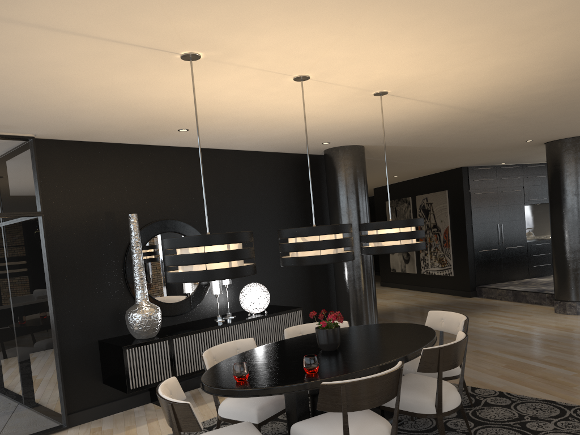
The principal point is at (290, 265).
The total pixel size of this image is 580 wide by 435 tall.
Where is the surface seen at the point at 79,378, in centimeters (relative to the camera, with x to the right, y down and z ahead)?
(-204, 110, 484)

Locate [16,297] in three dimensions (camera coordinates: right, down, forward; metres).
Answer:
(-2.45, 0.28, 4.48)

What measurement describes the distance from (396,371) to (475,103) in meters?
3.11

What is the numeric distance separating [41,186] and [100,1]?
286cm

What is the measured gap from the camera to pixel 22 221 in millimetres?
4525

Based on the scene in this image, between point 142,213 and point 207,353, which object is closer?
point 207,353

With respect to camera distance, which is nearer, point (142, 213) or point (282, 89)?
point (282, 89)

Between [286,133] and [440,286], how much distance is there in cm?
719

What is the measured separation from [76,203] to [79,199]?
45 mm

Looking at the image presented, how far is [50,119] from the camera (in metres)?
4.03

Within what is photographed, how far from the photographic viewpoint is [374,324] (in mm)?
4476

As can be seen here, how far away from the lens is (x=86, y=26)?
2446 mm

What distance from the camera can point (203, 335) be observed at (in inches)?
200

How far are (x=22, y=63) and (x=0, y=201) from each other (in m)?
1.96

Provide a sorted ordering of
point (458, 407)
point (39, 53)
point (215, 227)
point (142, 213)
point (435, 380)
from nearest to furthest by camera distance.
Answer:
point (39, 53)
point (458, 407)
point (435, 380)
point (142, 213)
point (215, 227)

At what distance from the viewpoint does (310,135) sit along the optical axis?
562 centimetres

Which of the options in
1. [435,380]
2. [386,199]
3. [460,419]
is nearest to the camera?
[435,380]

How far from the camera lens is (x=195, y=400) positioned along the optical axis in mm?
5238

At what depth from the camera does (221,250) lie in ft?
9.35

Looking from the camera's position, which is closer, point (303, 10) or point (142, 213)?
point (303, 10)

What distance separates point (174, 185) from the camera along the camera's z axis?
5.55 meters

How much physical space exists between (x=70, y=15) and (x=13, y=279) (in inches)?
114

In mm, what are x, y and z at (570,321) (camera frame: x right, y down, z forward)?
(4152, 829, 7397)
